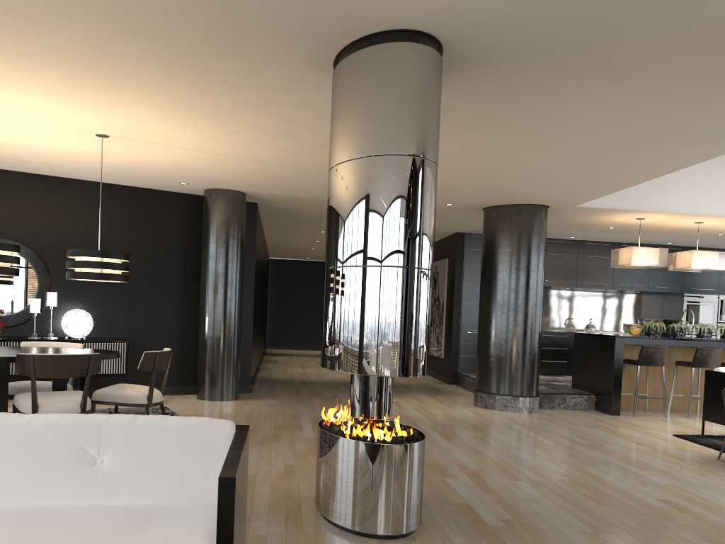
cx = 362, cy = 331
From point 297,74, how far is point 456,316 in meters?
7.65

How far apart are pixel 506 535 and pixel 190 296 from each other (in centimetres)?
612

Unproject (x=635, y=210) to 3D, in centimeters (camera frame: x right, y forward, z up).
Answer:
(363, 830, 161)

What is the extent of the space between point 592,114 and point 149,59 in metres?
3.06

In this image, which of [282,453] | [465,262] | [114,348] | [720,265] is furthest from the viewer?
[465,262]

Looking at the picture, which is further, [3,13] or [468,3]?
[3,13]

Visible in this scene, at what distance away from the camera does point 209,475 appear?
2338mm

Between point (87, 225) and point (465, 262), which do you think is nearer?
point (87, 225)

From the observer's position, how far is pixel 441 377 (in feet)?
38.7

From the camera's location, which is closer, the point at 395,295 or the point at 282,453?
the point at 395,295

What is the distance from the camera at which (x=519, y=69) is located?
149 inches

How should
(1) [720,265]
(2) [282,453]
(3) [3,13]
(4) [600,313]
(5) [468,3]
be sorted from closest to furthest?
(5) [468,3] < (3) [3,13] < (2) [282,453] < (1) [720,265] < (4) [600,313]

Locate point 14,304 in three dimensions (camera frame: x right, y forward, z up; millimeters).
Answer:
(-4166, 7482, 323)

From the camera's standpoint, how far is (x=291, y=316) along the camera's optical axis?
19.0 meters

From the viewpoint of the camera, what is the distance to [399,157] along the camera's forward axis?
131 inches

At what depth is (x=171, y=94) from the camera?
14.7 feet

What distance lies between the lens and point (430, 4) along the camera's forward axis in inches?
119

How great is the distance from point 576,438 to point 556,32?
445cm

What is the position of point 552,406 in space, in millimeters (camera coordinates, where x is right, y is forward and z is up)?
(2641, 8682, -1032)

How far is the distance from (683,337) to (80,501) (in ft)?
27.9

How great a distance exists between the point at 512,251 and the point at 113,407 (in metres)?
5.33

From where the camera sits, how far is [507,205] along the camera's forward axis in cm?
827

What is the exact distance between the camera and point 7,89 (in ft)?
14.9
